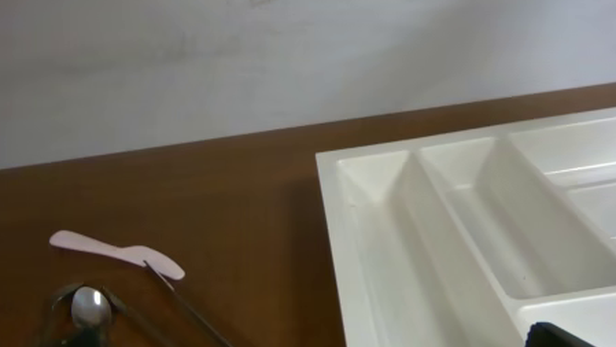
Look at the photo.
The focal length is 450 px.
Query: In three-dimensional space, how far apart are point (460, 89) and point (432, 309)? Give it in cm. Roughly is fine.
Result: 38
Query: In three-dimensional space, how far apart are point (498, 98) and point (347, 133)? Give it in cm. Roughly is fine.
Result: 22
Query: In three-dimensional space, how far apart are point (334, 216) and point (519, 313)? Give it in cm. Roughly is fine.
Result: 15
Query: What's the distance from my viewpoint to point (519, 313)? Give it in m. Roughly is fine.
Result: 0.24
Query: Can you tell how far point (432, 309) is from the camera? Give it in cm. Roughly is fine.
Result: 31
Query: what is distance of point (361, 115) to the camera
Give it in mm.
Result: 626
